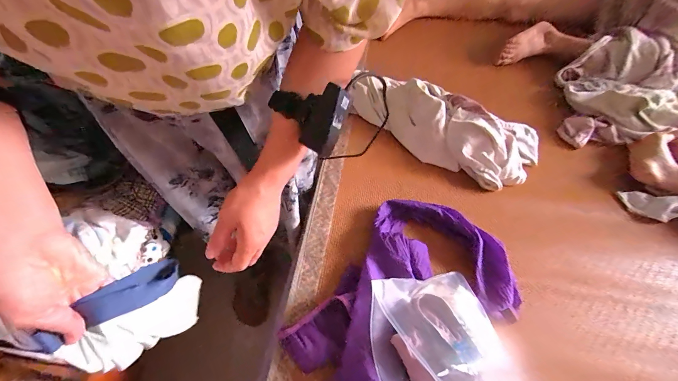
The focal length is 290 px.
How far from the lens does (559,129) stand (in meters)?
0.80

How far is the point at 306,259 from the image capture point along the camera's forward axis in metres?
0.58

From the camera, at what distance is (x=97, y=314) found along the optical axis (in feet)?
0.93

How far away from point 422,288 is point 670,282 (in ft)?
1.63

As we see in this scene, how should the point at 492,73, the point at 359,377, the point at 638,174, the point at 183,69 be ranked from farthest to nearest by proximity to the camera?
the point at 492,73 → the point at 638,174 → the point at 359,377 → the point at 183,69

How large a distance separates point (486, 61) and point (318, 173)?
30.24 inches

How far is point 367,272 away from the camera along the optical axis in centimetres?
53.5

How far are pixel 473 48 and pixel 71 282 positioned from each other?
1.25 m

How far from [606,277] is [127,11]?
816 millimetres

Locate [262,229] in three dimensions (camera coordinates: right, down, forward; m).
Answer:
(-0.088, 0.045, 0.335)

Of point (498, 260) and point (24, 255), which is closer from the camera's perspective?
point (24, 255)

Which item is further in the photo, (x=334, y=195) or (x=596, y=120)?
(x=596, y=120)

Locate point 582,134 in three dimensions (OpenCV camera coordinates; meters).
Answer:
(0.624, -0.143, 0.743)

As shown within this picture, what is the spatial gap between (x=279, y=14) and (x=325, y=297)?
0.44 meters

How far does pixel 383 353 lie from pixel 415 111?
0.56 meters

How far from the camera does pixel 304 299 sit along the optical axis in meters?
0.54

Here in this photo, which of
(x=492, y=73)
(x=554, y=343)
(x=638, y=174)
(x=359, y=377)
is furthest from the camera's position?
(x=492, y=73)

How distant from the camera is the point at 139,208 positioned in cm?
61.2

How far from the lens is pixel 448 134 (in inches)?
27.76

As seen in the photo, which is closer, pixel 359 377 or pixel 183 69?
pixel 183 69

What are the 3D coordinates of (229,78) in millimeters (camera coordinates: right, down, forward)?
(-94, -96, 249)

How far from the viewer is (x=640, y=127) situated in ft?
2.48

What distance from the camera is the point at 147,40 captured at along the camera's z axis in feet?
0.59
